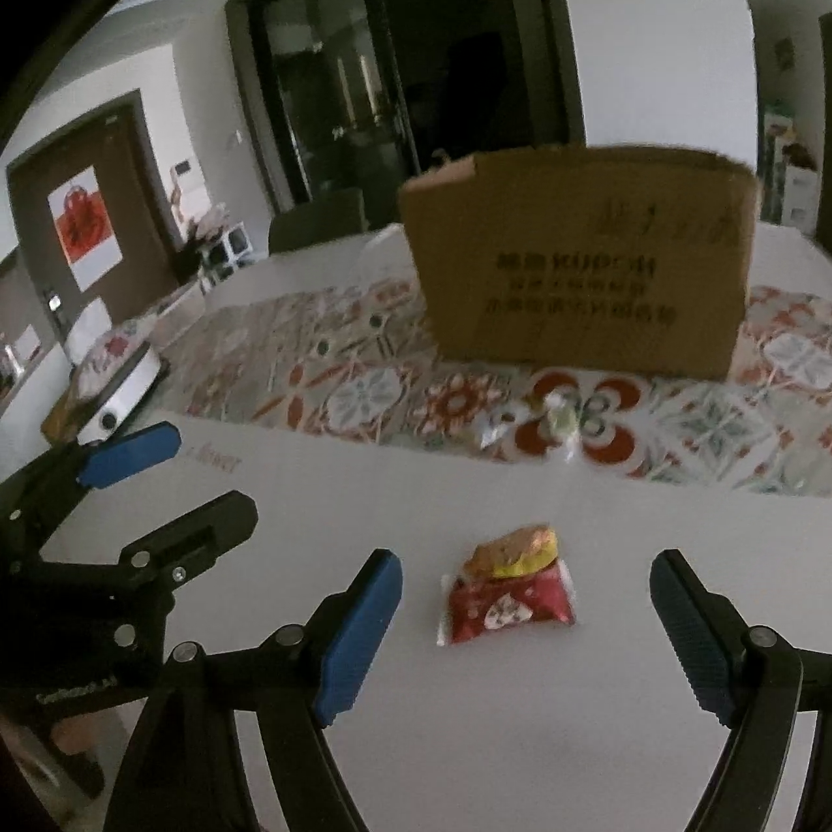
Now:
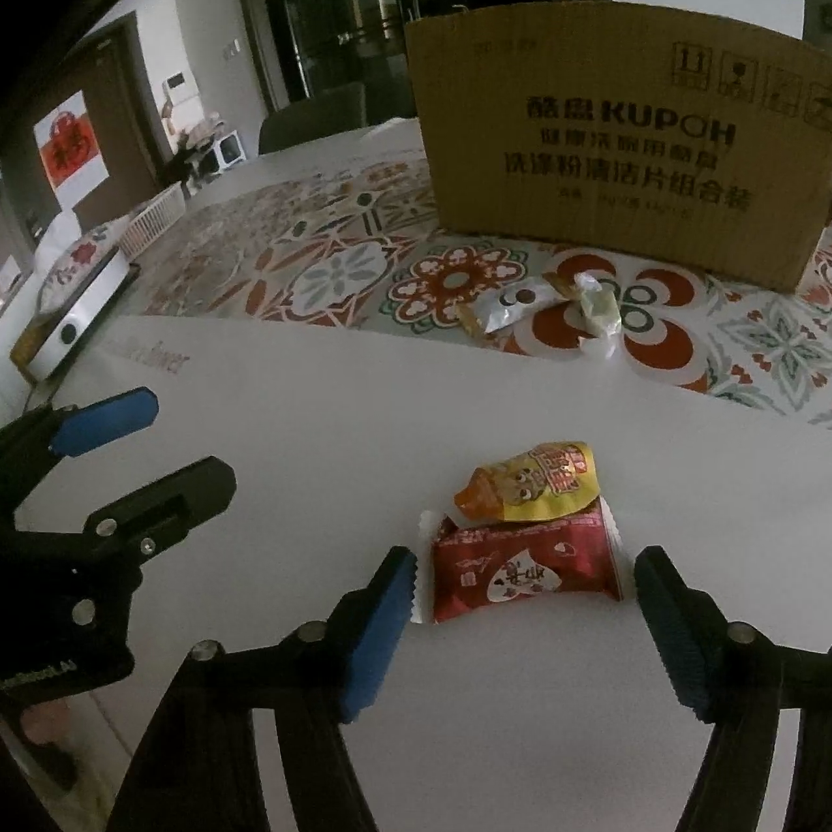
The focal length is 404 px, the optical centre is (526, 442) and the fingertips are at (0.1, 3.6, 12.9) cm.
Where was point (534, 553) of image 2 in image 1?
[513, 595]
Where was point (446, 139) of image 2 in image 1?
[438, 286]
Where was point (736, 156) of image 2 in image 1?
[659, 282]
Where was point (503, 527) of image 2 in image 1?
[494, 581]
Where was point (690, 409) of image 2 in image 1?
[630, 492]
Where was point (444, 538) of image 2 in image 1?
[457, 589]
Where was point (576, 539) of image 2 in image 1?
[539, 586]
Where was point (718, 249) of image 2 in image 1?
[657, 356]
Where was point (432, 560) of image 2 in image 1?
[450, 604]
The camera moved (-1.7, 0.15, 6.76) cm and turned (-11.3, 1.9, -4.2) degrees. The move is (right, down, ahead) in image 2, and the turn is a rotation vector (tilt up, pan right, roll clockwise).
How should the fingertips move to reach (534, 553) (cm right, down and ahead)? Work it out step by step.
Same point in image 1: (513, 595)
Lens distortion: too large to triangulate
Depth by eye: about 10.8 cm
Right of the camera = (x - centre x) * depth / focal length = (534 - 526) * 10.8 / 404 = 0.2 cm
Down from the camera = (y - centre y) * depth / focal length = (553 - 442) * 10.8 / 404 = 3.0 cm
From the fingertips = (right, down, depth) - fingertips = (0.2, 3.0, 10.8) - (0.1, 3.6, 12.9) = (0.1, -0.6, -2.1) cm
Would closing now pinch that exact spot? maybe
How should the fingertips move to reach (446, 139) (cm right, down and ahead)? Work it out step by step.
Same point in image 1: (438, 286)
Lens distortion: too large to triangulate
Depth by eye: about 17.5 cm
Right of the camera: about -4.5 cm
Down from the camera: about -17.0 cm
From the fingertips = (right, down, depth) - fingertips = (-4.5, -17.0, 17.5) - (0.1, 3.6, 12.9) = (-4.6, -20.6, 4.6) cm
Would closing now pinch that exact spot? no
